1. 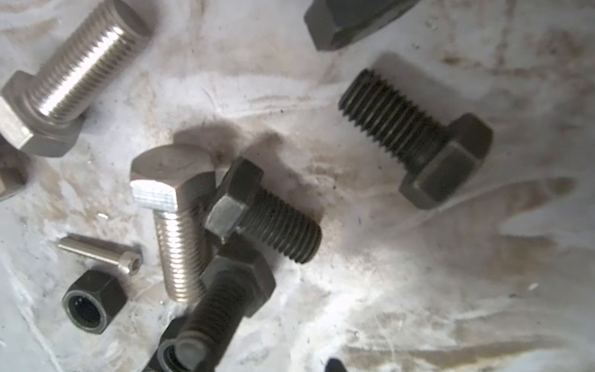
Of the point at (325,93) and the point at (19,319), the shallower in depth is the point at (325,93).
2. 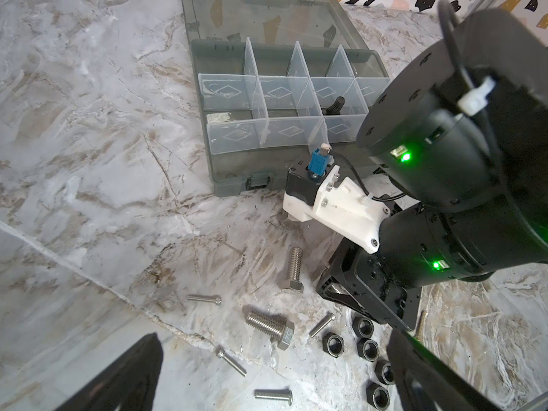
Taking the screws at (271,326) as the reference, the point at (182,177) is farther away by 5 cm.
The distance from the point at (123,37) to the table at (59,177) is 22 cm.
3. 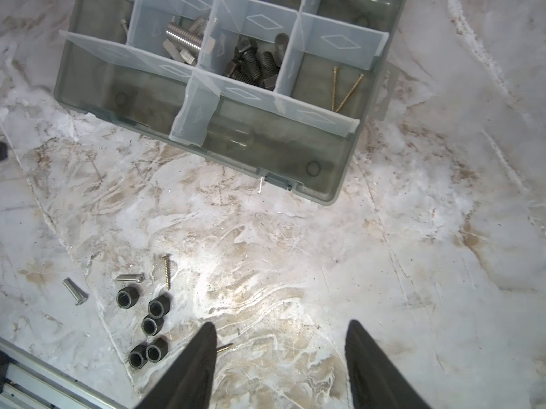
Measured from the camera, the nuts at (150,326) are 28 cm away.
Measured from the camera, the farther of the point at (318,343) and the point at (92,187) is the point at (92,187).
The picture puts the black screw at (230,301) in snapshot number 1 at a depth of 11 cm.
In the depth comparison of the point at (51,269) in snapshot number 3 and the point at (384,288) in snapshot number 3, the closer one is the point at (384,288) in snapshot number 3.
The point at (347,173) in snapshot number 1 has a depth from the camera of 11 cm.
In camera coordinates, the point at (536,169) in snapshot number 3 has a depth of 20 cm.
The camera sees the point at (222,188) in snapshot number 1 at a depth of 10 cm.
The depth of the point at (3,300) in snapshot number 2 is 21 cm.
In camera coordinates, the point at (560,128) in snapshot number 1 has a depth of 10 cm.
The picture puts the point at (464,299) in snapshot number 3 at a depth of 22 cm.
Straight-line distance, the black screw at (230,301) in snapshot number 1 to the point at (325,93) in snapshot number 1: 6 cm.
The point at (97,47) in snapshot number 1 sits 10 cm from the camera.
